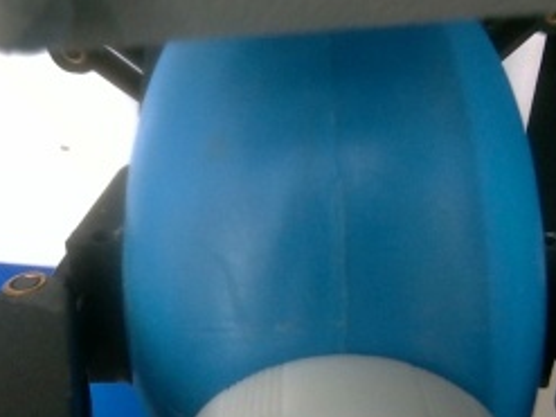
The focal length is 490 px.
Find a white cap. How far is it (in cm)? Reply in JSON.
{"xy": [327, 400], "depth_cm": 5.5}
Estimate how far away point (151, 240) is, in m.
0.07
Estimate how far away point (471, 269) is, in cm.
6.2
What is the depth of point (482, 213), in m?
0.06
